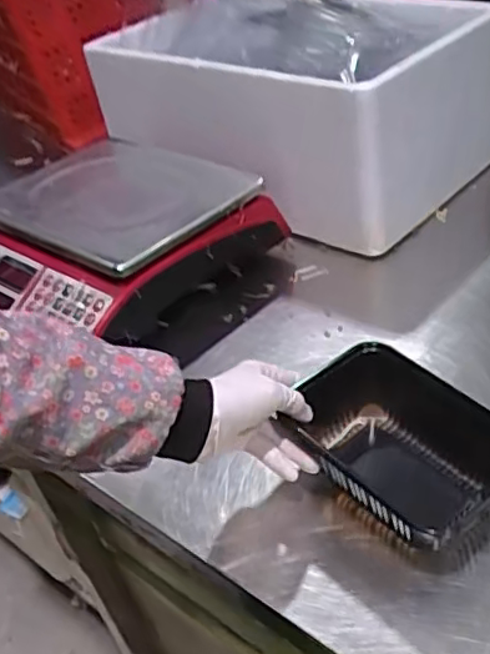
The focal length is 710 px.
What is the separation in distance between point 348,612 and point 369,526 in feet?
0.266

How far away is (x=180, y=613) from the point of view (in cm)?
88.8

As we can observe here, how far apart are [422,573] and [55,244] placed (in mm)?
498

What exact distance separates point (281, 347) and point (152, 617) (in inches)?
19.75

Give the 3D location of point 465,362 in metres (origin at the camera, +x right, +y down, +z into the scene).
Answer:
(0.217, 0.035, 0.685)

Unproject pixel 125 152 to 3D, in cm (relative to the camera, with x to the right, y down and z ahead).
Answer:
(-14.8, -21.5, 93.4)

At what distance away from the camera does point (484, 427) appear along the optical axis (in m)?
0.529

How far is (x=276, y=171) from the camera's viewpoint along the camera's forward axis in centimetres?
89.1

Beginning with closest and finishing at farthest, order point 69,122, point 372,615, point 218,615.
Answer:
point 372,615, point 218,615, point 69,122

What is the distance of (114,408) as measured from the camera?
0.465 m

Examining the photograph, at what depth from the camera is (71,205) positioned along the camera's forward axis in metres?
0.850

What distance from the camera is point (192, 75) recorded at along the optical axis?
33.48 inches

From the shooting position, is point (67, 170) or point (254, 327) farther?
point (67, 170)

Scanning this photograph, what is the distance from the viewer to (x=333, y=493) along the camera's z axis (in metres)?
0.566

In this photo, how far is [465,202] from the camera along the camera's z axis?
93.2cm

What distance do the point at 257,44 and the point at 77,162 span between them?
26.9 cm

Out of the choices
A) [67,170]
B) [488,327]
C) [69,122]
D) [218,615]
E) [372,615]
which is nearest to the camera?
[372,615]

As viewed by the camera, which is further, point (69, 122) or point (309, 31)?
point (69, 122)

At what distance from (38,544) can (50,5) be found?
81.8 centimetres

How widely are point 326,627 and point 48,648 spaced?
3.693 feet

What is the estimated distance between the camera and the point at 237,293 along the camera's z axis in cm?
82.3

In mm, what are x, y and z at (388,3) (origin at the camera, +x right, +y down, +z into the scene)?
(178, -395, 905)

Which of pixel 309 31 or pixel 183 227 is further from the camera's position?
pixel 309 31
